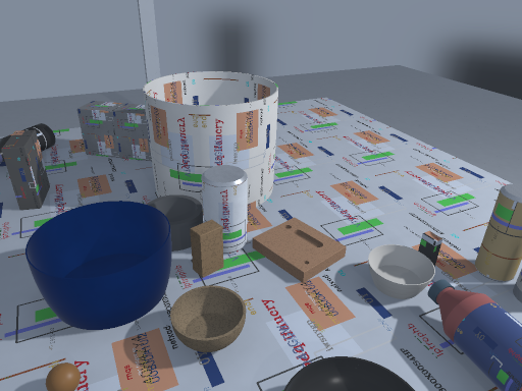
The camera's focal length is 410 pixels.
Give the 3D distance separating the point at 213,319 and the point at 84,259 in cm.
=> 22.6
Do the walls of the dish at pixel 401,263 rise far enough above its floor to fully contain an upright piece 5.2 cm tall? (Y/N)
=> N
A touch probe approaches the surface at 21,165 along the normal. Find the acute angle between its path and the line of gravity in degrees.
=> 90
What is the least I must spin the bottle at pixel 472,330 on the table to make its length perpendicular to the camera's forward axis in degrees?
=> 69
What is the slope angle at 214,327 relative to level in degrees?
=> 0
